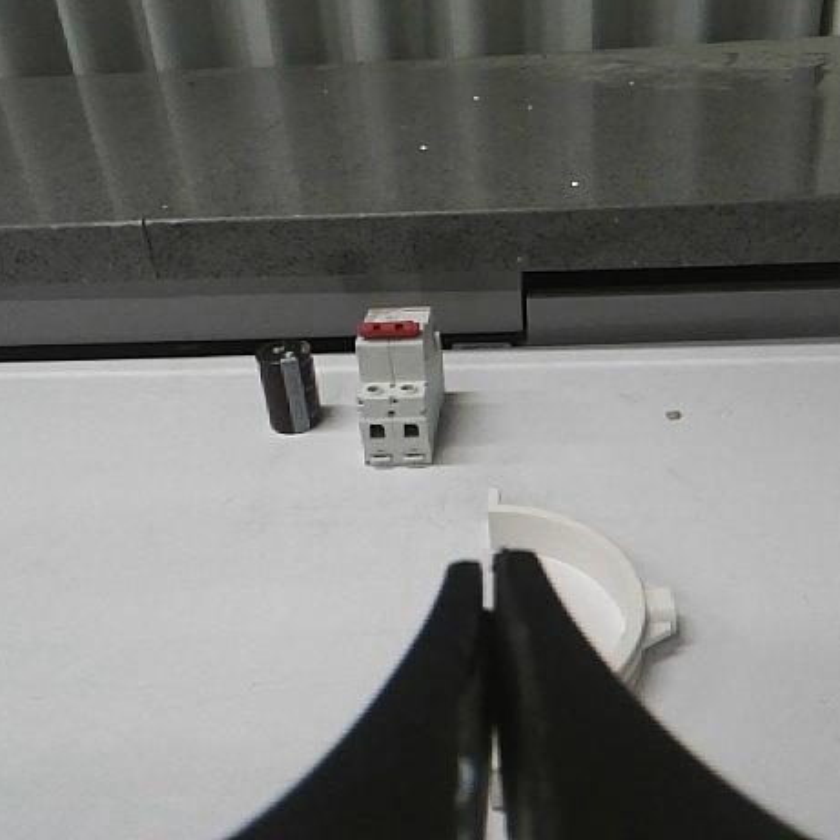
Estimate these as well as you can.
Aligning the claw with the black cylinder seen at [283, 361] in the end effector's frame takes 11.3 cm to the left and 9.0 cm down.
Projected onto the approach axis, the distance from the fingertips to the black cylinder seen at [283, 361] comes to 36.1 cm.
